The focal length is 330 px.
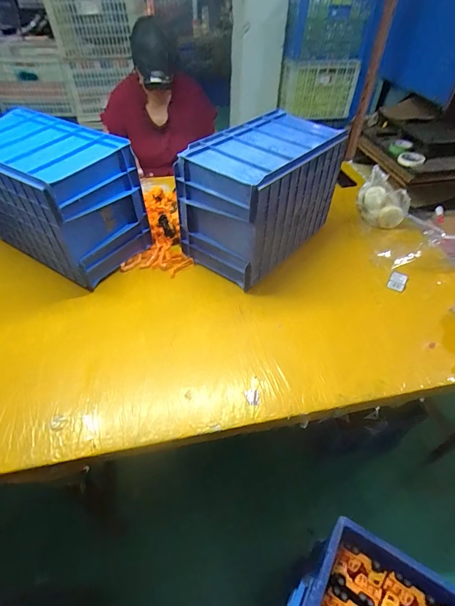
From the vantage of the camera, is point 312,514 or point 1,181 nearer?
point 1,181

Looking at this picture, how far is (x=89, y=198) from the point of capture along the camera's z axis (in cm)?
87.1

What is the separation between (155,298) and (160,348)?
17.1 centimetres

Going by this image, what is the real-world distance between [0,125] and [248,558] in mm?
1600

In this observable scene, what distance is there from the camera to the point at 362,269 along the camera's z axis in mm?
1069

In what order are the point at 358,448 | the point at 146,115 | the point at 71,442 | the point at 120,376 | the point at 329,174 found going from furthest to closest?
1. the point at 146,115
2. the point at 358,448
3. the point at 329,174
4. the point at 120,376
5. the point at 71,442

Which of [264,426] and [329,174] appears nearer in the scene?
[264,426]

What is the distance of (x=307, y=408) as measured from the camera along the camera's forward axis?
74.9 centimetres

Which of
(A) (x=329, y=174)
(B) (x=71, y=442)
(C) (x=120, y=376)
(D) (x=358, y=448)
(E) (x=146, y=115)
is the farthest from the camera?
(E) (x=146, y=115)

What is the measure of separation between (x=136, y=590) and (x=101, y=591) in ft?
0.349

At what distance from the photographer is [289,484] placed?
1.254 metres

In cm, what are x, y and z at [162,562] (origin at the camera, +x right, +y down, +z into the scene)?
(-21.7, 86.7, 110.9)

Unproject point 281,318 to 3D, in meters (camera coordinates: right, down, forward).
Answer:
(0.151, 0.044, 0.924)

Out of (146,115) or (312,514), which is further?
(146,115)

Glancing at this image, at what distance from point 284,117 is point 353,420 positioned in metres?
1.091

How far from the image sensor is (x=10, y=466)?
2.176 feet

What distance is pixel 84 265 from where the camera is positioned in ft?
3.115

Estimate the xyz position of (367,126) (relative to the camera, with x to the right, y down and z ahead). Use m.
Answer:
(0.683, -0.863, 1.622)

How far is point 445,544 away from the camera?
1.260 metres

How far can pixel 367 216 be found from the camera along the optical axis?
1.291 meters

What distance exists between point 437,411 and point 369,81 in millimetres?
1410

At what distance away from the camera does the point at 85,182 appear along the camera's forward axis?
0.839 metres

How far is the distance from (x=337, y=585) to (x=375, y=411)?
23.83 inches
